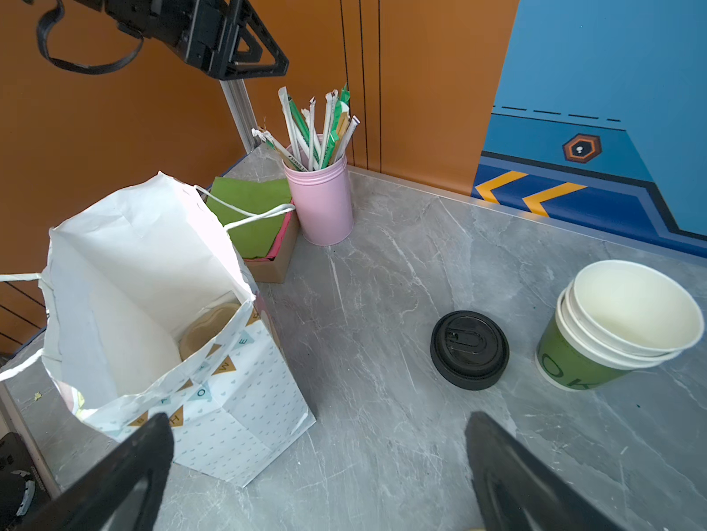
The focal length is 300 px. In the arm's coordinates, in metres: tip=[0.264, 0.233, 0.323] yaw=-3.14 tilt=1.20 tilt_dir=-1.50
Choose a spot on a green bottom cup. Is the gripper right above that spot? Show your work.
Green bottom cup: pixel (574, 359)
Going straight down, the gripper lands at: (368, 505)
Gap right in the picture ≈ 0.226 m
Gap up in the picture ≈ 0.101 m
Picture right, in the arm's axes = (cos(yaw), sin(yaw)) = (cos(-3.14), sin(-3.14)) = (-1.000, -0.002)
Picture up, in the arm's axes = (-sin(yaw), cos(yaw)) = (0.002, -1.000)
Move = gap right × picture right + gap up × picture up = 0.226 × (-1.000, -0.002) + 0.101 × (0.002, -1.000) = (-0.226, -0.101) m
Goal = tip + move = (0.264, 0.233) + (-0.226, -0.101) = (0.038, 0.132) m
Distance to move = √((-0.226)² + (-0.101)²) = 0.248 m
Lined up (within 0.02 m)? 0.248 ≥ 0.02, so no
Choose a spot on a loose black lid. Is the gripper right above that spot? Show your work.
Loose black lid: pixel (469, 349)
Going straight down, the gripper lands at: (368, 505)
Gap right in the picture ≈ 0.142 m
Gap up in the picture ≈ 0.136 m
Picture right, in the arm's axes = (cos(yaw), sin(yaw)) = (cos(-3.14), sin(-3.14)) = (-1.000, -0.002)
Picture up, in the arm's axes = (-sin(yaw), cos(yaw)) = (0.002, -1.000)
Move = gap right × picture right + gap up × picture up = 0.142 × (-1.000, -0.002) + 0.136 × (0.002, -1.000) = (-0.142, -0.136) m
Goal = tip + move = (0.264, 0.233) + (-0.142, -0.136) = (0.122, 0.097) m
Distance to move = √((-0.142)² + (-0.136)²) = 0.197 m
Lined up (within 0.02 m)? 0.197 ≥ 0.02, so no
